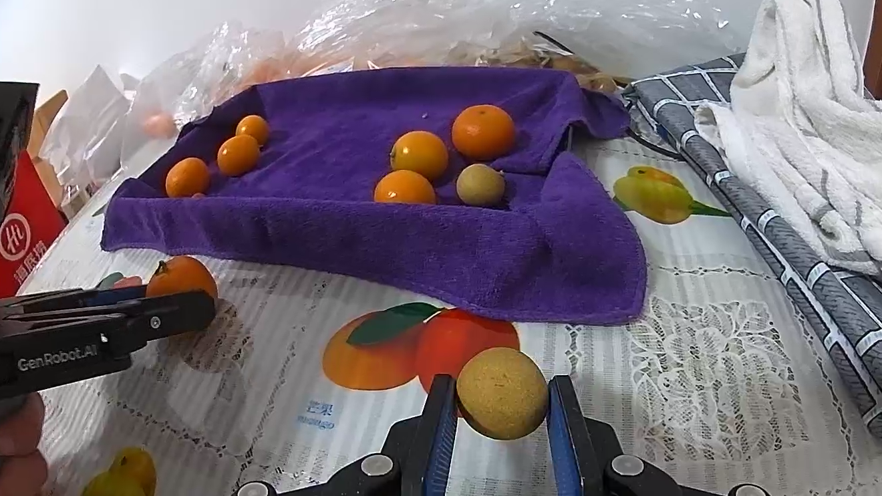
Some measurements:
(1) Which is the more faraway one, the purple towel at (558,254) or the yellowish fruit at (502,393)?
Solution: the purple towel
(2) Ignore everything else; how wide is the yellowish fruit at (502,393) in mm?
Solution: about 24 millimetres
(3) please estimate depth for the small orange at (484,130)
In mm, please.
Solution: about 244 millimetres
